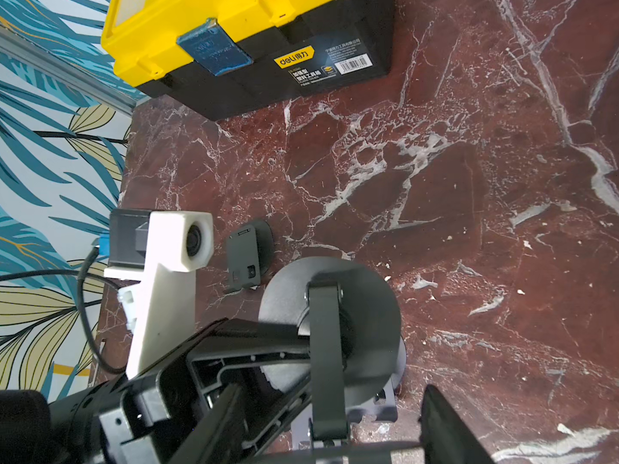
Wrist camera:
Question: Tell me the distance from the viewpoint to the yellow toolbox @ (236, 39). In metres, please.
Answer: 0.316 m or so.

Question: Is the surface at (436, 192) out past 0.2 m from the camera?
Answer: yes

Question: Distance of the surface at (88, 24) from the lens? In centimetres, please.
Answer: Around 56.8 cm.

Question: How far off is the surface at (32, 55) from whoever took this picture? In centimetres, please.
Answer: The camera is 62.6 cm from the surface at (32, 55).

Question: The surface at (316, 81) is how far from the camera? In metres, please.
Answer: Looks like 0.384 m.

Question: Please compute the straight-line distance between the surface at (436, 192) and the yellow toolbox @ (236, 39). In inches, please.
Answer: approx 10.3 in

